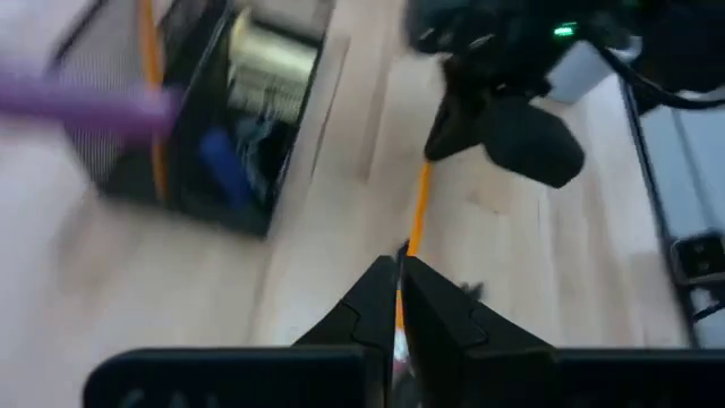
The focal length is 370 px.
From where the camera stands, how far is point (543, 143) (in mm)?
197

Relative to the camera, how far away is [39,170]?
0.720 feet

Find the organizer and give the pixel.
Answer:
(194,126)

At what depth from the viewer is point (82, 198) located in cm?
22.1

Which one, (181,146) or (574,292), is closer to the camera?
(181,146)

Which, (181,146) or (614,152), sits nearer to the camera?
(181,146)

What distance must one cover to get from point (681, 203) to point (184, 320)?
0.502 m

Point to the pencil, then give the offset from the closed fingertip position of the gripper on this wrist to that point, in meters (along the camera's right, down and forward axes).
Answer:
(418, 215), offset (0.032, -0.013, 0.184)

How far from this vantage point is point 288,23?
338mm

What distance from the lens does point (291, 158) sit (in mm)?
280

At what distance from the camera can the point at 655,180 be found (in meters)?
0.415

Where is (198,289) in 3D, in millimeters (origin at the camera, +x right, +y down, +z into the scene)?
(-101, 49, 221)

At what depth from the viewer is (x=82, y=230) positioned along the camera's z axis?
21.3 cm

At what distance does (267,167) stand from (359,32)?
199 mm

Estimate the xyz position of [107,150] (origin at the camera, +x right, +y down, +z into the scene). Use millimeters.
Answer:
(-127, -28, 178)

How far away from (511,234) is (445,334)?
10.90 inches

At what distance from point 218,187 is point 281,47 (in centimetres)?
16.3

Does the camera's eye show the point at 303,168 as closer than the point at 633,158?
Yes

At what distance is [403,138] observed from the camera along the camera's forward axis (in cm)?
32.4
